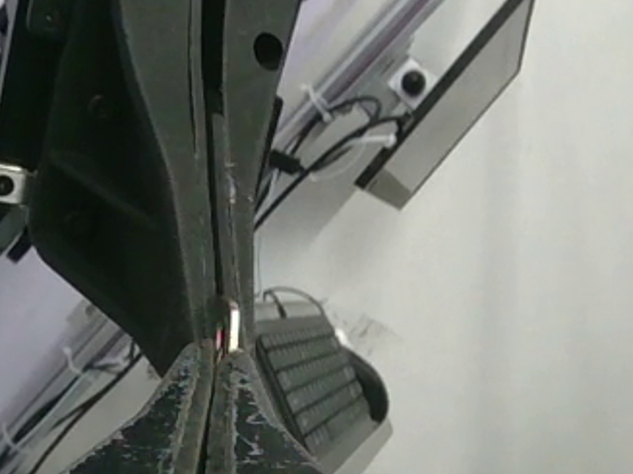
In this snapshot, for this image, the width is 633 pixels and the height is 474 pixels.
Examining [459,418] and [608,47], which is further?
[459,418]

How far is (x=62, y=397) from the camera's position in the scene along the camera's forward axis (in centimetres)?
82.0

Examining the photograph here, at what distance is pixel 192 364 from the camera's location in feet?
0.43

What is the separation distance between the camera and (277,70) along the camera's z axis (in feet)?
0.63

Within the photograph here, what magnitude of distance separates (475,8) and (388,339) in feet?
1.53

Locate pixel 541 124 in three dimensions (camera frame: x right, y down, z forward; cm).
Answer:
(29.0, -14.5, 112.0)

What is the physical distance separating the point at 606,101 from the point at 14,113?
104.6 centimetres

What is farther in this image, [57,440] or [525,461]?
[525,461]

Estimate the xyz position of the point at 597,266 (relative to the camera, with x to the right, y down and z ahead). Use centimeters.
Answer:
(41.4, 4.4, 127.3)

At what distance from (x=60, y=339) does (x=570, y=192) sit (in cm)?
72.3

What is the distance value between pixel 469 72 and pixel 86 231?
0.57m

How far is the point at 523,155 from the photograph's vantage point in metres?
1.13

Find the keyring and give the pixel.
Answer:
[223, 316]

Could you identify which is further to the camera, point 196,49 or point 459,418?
point 459,418

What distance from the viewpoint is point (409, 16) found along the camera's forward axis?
0.82 meters

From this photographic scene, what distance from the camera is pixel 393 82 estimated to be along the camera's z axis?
80.7cm

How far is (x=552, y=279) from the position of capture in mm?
1257

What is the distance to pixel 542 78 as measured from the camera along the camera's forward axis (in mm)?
1085
